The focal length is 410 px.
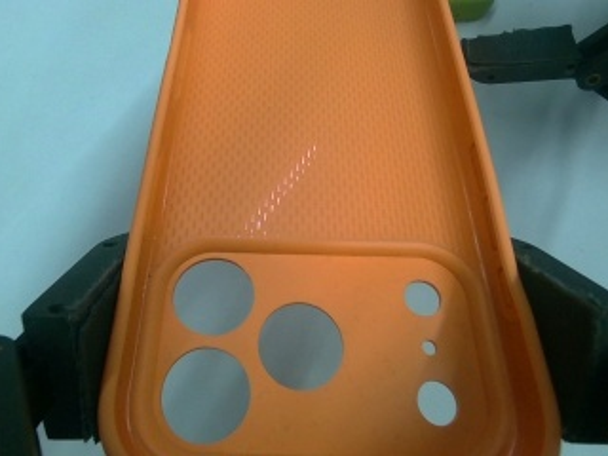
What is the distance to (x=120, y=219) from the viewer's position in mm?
174

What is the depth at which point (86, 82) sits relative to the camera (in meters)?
0.198

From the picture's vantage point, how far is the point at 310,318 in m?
0.168

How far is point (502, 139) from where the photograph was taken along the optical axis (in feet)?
0.700

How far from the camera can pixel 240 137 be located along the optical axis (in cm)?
10.3

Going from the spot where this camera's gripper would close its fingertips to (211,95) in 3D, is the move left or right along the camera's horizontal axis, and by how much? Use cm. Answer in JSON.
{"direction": "left", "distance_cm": 2.6}

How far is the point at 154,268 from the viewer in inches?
3.34

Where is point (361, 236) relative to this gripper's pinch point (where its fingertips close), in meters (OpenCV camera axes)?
(0.012, -0.006, -0.020)

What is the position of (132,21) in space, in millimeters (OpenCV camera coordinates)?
(-93, -111, 215)

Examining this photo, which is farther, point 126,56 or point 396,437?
point 126,56

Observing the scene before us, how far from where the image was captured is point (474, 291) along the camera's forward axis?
0.090 m

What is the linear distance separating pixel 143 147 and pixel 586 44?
188 millimetres

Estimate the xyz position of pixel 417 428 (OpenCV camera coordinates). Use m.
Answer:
(0.021, 0.037, 0.078)

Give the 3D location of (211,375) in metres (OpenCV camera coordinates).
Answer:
(-0.035, 0.056, 0.155)

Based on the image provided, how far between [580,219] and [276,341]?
6.02 inches

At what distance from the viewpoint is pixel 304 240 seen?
0.091 m

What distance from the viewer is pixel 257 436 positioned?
0.073 m

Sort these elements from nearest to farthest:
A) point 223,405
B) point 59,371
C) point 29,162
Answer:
point 59,371 < point 223,405 < point 29,162

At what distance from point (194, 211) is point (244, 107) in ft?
0.117

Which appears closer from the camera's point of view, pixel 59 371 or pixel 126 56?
pixel 59 371

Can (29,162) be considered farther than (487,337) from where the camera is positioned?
Yes

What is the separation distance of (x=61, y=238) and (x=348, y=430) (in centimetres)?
14.8

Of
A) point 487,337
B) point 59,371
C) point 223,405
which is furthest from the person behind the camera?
point 223,405

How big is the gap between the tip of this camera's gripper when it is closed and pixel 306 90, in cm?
4.7

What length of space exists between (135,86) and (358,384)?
18.3cm

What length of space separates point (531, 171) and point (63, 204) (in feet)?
0.719

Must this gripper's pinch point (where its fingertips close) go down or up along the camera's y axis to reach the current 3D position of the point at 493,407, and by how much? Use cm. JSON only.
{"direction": "down", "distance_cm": 2.7}
